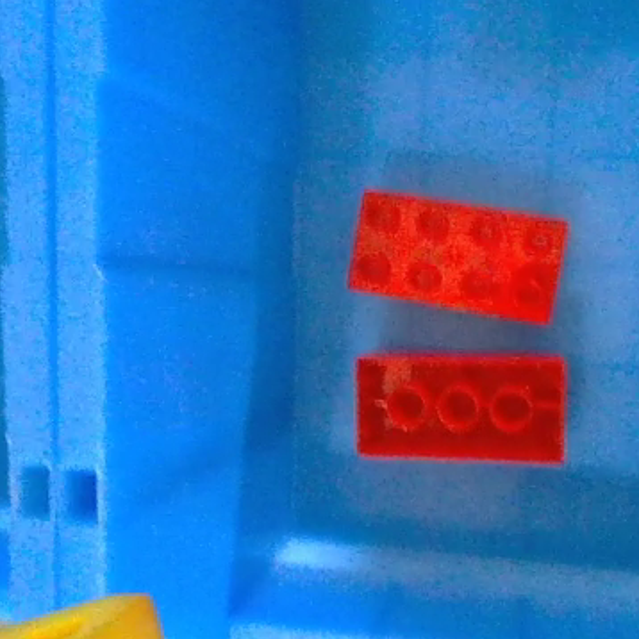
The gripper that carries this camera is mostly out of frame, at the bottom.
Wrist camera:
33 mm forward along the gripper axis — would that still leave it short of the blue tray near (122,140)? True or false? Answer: true
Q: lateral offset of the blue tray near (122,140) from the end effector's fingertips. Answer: left 61 mm
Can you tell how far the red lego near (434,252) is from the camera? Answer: about 214 mm
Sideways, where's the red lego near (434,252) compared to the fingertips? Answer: right 4 mm
